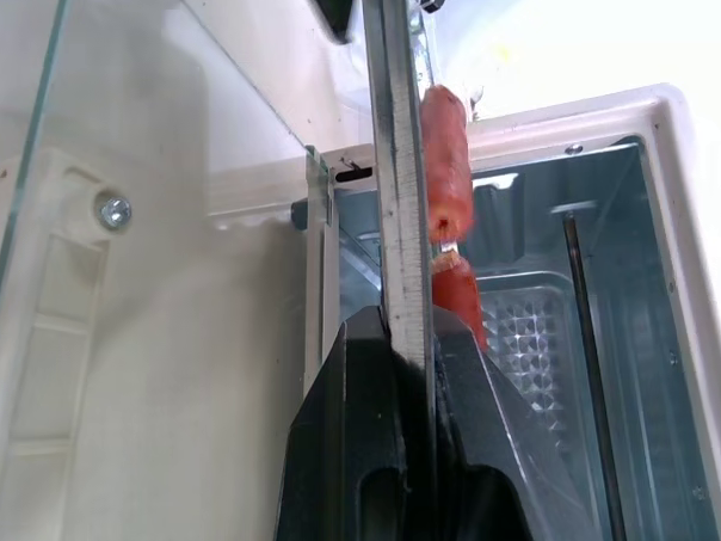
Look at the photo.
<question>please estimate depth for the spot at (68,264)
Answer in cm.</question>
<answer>14.4 centimeters</answer>
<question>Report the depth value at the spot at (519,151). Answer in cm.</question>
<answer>23.8 centimeters</answer>
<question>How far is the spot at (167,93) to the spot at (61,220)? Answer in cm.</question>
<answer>10.2 centimeters</answer>
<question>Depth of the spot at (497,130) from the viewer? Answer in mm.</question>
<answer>236 millimeters</answer>
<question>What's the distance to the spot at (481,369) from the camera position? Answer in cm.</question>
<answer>6.6 centimeters</answer>
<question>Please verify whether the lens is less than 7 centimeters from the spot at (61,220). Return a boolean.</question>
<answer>false</answer>
